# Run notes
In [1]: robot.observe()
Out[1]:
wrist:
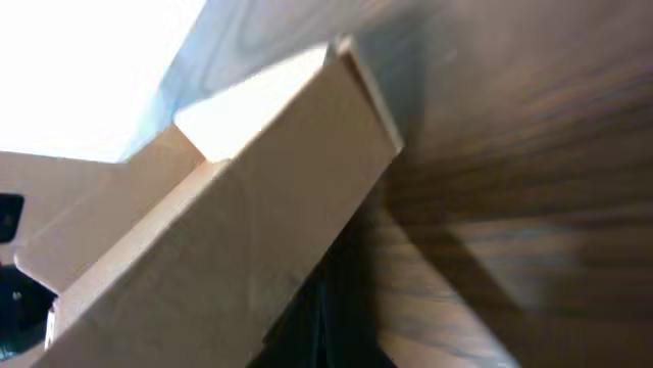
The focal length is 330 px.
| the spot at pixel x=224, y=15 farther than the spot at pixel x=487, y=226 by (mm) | 193 |
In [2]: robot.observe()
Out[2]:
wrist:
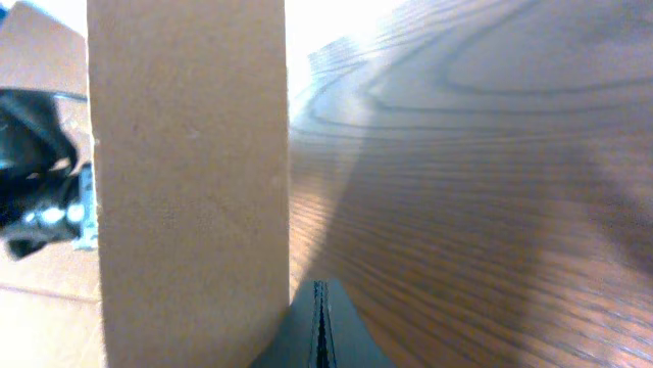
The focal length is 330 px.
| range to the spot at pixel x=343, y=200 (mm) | 294 |
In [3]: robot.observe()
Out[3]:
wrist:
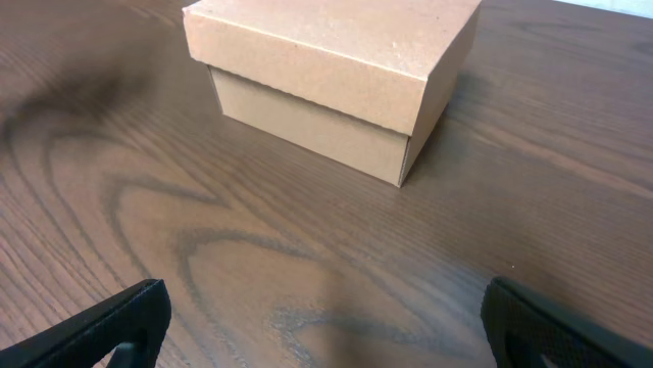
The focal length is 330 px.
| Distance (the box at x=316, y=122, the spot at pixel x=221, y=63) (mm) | 89 |
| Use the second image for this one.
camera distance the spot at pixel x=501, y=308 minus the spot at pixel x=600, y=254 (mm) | 23 |
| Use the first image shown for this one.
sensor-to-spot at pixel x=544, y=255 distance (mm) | 84 |
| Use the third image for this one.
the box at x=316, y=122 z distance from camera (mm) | 265 |
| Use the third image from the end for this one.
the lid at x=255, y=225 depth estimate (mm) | 82 |
